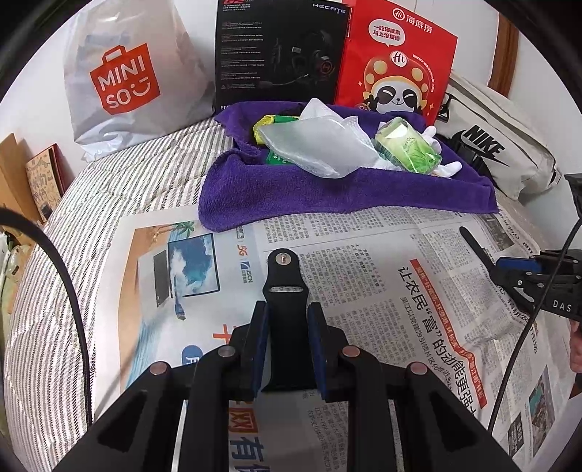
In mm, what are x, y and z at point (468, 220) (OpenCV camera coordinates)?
(219, -24, 212)

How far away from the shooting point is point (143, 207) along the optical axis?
0.585 ft

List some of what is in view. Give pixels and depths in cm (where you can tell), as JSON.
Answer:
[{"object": "red panda bag", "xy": [397, 61]}, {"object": "MINISO bag", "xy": [127, 79]}, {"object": "purple towel", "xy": [346, 196], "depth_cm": 17.9}, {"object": "striped bed cover", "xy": [53, 291]}, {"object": "clear plastic bag", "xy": [313, 148]}, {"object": "black headset box", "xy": [280, 50]}]

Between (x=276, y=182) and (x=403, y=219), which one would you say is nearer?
(x=276, y=182)

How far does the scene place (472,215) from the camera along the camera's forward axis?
0.222 meters

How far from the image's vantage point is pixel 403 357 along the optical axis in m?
0.108

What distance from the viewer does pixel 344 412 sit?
0.085m

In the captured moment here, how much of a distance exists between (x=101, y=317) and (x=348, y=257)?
0.183 metres

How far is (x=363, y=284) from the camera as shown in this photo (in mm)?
143

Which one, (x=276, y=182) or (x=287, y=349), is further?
(x=276, y=182)

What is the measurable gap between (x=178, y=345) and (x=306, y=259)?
0.326 ft

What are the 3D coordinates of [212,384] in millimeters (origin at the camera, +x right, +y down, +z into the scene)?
(-24, 45, 54)

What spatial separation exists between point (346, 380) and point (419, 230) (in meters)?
0.169

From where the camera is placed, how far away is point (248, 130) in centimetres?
24.1

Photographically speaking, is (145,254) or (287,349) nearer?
(287,349)

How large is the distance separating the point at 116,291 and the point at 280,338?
119 millimetres

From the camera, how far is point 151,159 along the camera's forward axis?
0.775 feet

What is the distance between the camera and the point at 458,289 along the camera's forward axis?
0.145m
